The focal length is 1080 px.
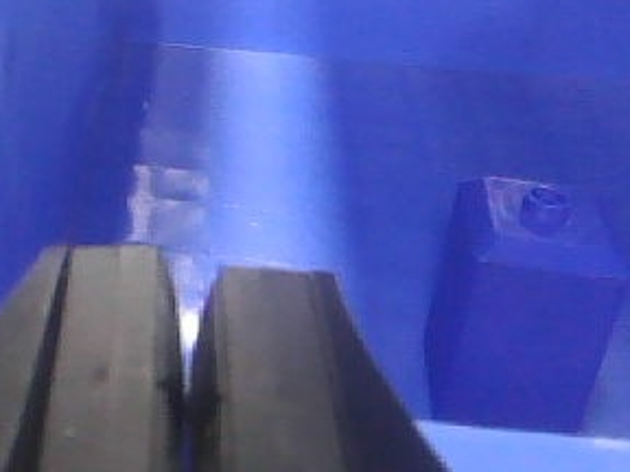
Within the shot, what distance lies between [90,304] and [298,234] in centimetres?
33.7

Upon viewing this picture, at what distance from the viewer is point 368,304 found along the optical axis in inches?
16.11

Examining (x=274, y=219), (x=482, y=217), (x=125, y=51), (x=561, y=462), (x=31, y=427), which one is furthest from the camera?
(x=125, y=51)

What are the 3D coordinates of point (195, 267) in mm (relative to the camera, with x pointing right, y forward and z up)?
(-45, 415, -12)

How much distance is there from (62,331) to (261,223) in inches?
13.56

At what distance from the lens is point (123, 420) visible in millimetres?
87

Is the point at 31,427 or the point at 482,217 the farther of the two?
the point at 482,217

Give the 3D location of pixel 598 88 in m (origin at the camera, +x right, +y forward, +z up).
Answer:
(0.142, 0.573, 0.076)

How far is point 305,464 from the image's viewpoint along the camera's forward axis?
0.275ft

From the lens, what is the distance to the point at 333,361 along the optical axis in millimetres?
98

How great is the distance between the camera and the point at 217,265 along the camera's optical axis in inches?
16.55

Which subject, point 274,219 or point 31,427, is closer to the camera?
point 31,427

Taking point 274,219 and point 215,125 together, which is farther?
point 215,125

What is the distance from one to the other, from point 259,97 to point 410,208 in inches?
4.27

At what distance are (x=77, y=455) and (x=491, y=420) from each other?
28.4cm

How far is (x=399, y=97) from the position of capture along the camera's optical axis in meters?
0.545

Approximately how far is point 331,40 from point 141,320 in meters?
0.481

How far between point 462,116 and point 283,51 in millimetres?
102

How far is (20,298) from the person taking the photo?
0.102 metres

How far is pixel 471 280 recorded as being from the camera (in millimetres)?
334

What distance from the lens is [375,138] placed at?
50.7 centimetres

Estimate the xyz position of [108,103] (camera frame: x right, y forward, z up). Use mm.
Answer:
(-96, 498, 61)

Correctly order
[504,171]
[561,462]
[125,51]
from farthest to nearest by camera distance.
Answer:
[125,51] > [504,171] > [561,462]
